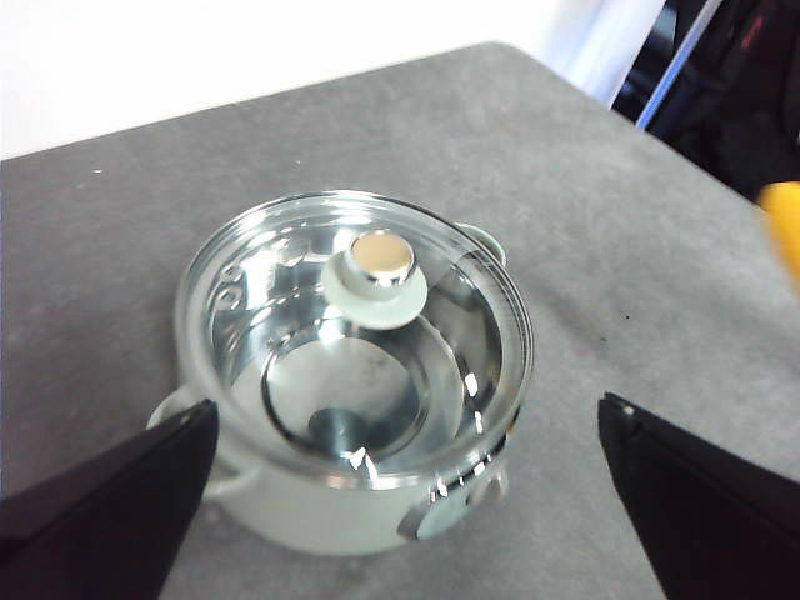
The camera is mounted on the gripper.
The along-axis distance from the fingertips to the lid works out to 35.9 cm.
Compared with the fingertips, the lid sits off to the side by 4.8 cm left.
